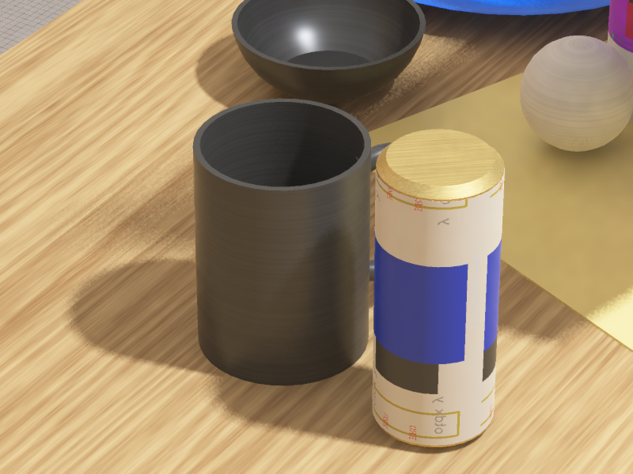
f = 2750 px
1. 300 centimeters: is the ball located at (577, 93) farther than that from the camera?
No.
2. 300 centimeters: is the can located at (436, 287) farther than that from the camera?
No.
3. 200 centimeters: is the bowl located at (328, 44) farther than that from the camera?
No.
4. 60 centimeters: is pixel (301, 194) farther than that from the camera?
Yes.
